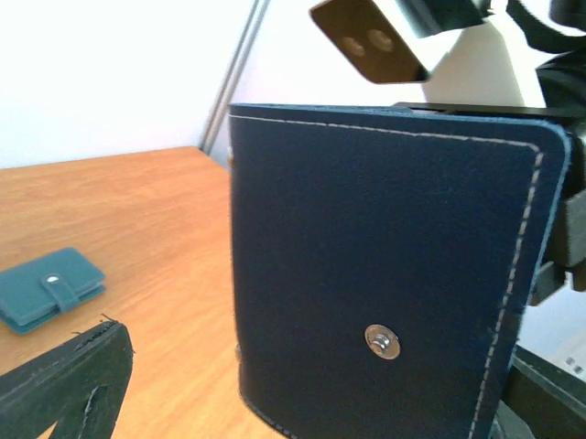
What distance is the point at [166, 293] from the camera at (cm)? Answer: The camera sees the point at [166, 293] at a depth of 48.9 cm.
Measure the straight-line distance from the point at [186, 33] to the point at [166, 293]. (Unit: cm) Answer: Straight-line distance, the point at [186, 33] to the point at [166, 293]: 48.5 cm.
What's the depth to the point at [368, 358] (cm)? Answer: The point at [368, 358] is at a depth of 8.7 cm.
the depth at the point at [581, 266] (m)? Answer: In camera coordinates, the point at [581, 266] has a depth of 0.120 m.
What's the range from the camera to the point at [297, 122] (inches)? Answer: The camera sees the point at [297, 122] at a depth of 3.2 in.
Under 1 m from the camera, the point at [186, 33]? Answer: Yes
